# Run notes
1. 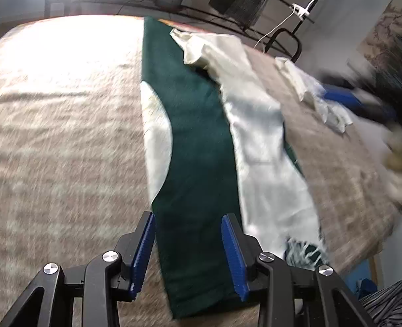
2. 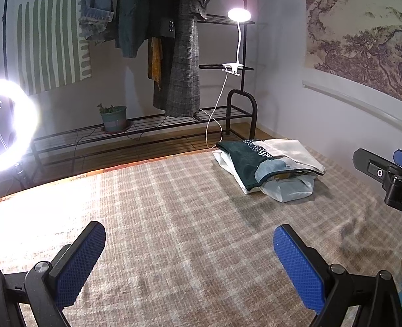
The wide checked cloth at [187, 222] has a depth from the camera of 38.5 cm.
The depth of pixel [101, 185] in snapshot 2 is 48.2 cm.
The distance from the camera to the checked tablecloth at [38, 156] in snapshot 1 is 16.0 cm.
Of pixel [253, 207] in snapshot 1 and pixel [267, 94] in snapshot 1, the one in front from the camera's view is pixel [253, 207] in snapshot 1.
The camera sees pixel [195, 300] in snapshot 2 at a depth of 24.7 cm.
